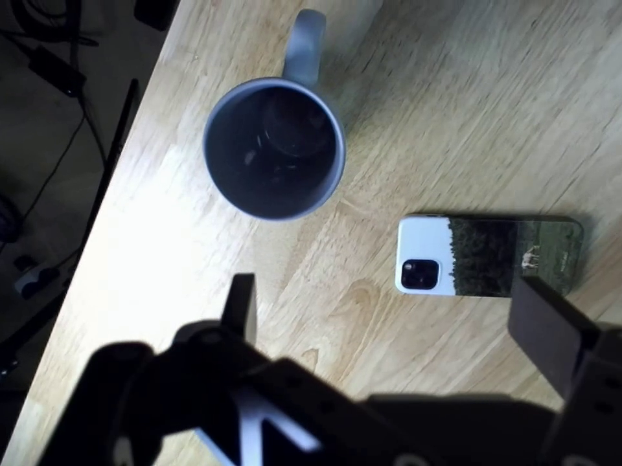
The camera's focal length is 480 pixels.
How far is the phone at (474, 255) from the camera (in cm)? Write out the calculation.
Actual size ≈ 15.0 cm
Endpoints: (397, 254), (579, 257)
Size in pixels = √((579 − 397)² + (257 − 254)²) = 182 px
Depth = focal length × actual size ÷ size in pixels = 480 × 15.0 ÷ 182 = 39.6 cm
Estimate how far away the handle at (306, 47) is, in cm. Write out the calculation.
Actual size ≈ 2.0 cm
Endpoints: (287, 44), (321, 50)
Size in pixels = √((321 − 287)² + (50 − 44)²) = 35 px
Depth = focal length × actual size ÷ size in pixels = 480 × 2.0 ÷ 35 = 27.4 cm
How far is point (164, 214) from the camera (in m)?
0.444
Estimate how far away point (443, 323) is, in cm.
45.1
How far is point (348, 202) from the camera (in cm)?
41.6
